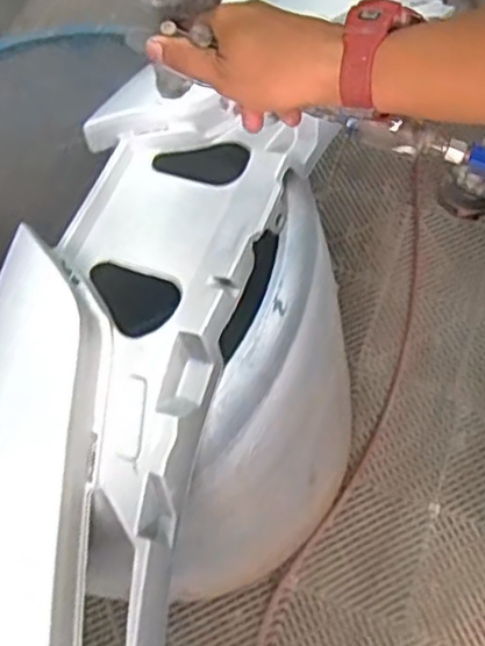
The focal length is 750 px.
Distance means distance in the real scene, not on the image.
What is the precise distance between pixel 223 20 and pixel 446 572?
1154 mm

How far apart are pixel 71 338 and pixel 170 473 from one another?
0.14m

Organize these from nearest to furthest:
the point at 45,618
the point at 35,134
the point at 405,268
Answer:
the point at 45,618 < the point at 35,134 < the point at 405,268

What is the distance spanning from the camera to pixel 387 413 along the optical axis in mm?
1483

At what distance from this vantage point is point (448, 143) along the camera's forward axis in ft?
1.68

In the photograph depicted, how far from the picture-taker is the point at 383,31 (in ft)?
1.43

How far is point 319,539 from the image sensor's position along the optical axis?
4.725 ft

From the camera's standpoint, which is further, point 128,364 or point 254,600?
point 254,600

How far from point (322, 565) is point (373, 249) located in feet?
2.06

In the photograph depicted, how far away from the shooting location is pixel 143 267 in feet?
2.28

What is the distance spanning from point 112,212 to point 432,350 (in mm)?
955

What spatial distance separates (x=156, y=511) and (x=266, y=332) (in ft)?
0.56

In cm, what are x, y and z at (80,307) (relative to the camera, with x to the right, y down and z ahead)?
(-13.4, -1.6, 65.6)

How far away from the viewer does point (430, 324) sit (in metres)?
1.54

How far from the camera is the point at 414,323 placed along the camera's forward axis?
1546 mm

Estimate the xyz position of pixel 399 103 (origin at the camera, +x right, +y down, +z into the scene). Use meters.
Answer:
(0.096, -0.135, 0.442)

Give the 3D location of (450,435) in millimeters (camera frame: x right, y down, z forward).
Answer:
(399, 211, 1449)

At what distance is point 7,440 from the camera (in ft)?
2.08

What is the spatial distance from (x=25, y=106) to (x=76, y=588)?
63.8 centimetres

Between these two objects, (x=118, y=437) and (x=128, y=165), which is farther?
(x=128, y=165)

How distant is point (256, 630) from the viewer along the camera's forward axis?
1383 millimetres

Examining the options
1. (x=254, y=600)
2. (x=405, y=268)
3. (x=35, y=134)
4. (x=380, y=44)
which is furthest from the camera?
(x=405, y=268)

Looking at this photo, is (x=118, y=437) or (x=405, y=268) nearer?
(x=118, y=437)
